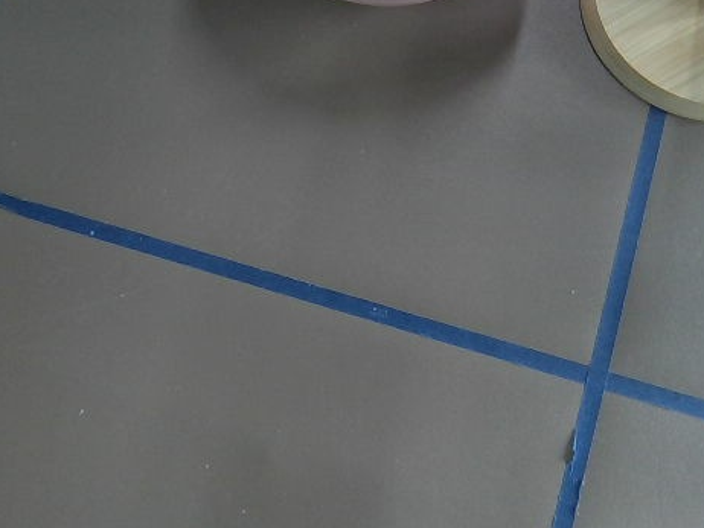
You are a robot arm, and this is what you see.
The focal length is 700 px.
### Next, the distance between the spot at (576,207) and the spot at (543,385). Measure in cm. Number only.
10.1

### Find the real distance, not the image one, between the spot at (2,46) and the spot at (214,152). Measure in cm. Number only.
14.8

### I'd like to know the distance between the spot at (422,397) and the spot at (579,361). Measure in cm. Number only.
8.7

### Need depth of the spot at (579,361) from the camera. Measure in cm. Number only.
38.1

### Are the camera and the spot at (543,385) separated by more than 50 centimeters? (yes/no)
No.

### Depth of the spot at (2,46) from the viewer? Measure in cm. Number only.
42.1

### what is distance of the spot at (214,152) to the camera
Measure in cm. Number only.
40.6

